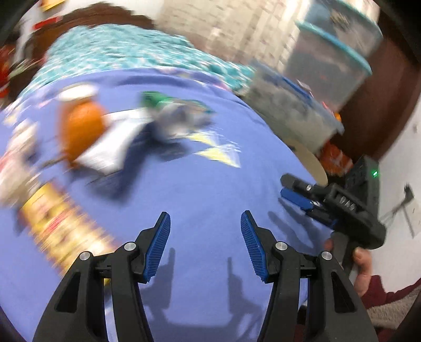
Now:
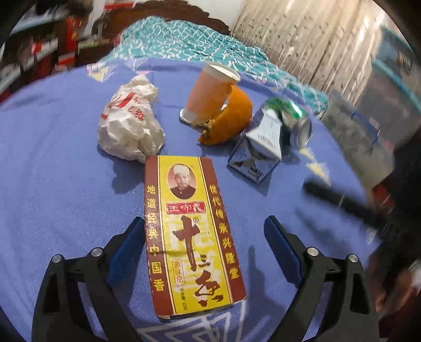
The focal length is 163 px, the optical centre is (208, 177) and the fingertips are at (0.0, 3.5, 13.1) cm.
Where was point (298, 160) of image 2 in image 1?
[188, 150]
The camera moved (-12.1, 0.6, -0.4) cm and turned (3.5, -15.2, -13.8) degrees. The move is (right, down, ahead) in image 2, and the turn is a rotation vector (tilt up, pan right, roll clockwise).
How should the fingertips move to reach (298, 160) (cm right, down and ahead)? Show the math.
Match in image 1: (188, 150)
Lens distortion: too large to triangulate
Depth by eye ~ 26.7 cm
Right of the camera ~ 16.7 cm
Down from the camera ~ -3.2 cm
From the fingertips = (right, down, depth) - fingertips = (16.7, -3.2, 26.7) - (0.0, 3.5, 13.1) = (16.7, -6.7, 13.6) cm
Between the fingers? no
